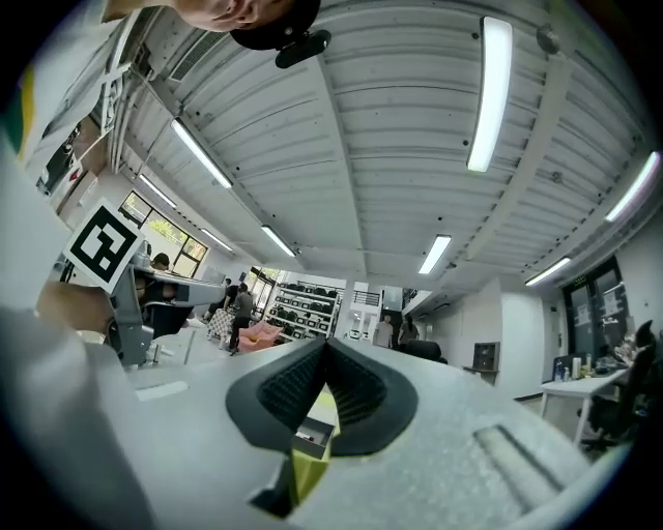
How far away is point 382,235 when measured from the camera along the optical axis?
2.735 meters

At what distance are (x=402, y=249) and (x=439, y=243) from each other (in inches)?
43.09

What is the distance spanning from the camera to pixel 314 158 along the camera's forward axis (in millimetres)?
1721

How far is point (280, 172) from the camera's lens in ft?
6.611

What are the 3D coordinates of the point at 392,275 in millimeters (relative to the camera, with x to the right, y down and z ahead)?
(1813, 455, 4181)

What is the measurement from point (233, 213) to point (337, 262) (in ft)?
9.410

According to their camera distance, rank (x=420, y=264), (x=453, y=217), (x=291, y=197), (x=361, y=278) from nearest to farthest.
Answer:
(x=453, y=217) → (x=291, y=197) → (x=420, y=264) → (x=361, y=278)

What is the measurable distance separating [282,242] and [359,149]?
227.1cm

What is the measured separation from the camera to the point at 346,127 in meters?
1.299

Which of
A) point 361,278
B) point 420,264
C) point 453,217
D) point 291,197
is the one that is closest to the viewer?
point 453,217

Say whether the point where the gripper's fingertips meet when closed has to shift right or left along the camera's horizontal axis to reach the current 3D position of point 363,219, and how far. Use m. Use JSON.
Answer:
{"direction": "right", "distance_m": 0.599}

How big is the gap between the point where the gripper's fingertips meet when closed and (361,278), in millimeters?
4399

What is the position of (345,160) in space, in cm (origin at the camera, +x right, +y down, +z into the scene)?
(19.0, -102.0, 146.3)

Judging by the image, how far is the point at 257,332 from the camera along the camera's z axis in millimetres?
2965

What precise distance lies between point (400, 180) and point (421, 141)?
1.739ft

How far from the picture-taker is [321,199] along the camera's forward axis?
7.678 feet

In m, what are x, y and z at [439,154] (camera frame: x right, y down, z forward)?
(1.156, -1.078, 1.230)

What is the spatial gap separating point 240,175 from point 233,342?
122.83 inches

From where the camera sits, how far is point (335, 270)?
4652 millimetres

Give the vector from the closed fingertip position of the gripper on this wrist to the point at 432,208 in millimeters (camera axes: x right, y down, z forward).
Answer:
(1451, -753, 1757)

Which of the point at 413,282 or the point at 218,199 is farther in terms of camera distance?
the point at 413,282

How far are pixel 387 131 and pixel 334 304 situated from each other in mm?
3542

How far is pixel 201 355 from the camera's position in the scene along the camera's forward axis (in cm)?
193.7

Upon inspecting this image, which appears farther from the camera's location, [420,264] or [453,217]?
[420,264]

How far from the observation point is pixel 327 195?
87.65 inches

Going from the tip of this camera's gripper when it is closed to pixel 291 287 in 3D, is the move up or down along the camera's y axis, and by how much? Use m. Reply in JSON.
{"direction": "down", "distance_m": 0.754}

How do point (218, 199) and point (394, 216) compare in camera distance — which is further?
point (218, 199)
